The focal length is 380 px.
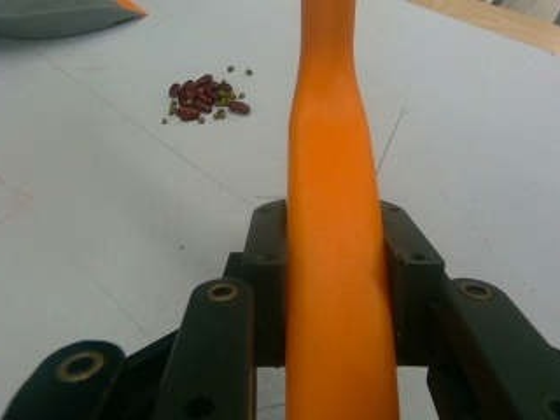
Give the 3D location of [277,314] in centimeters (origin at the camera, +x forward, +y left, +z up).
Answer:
(7.9, 0.0, -2.2)

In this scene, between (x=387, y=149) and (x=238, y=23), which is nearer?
(x=387, y=149)

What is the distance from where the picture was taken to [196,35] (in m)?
0.355

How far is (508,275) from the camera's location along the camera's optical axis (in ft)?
0.676

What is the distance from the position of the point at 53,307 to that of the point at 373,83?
0.272 meters

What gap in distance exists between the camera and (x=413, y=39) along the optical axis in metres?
0.347

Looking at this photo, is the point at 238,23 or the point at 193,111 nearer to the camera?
the point at 193,111

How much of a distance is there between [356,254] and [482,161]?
214 mm

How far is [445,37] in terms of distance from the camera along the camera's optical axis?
0.347m

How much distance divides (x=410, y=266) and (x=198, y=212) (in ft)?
0.581

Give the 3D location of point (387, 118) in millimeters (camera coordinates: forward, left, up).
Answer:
(283, -81, 69)

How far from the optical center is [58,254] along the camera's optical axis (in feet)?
0.721

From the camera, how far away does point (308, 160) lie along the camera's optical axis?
100 mm

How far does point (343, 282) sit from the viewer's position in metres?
0.081

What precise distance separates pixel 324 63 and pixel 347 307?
79mm

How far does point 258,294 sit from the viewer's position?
0.258 ft

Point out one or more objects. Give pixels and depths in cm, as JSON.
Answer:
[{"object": "orange brush handle", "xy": [333, 175], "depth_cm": 9.6}]

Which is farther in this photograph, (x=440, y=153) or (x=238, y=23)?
(x=238, y=23)
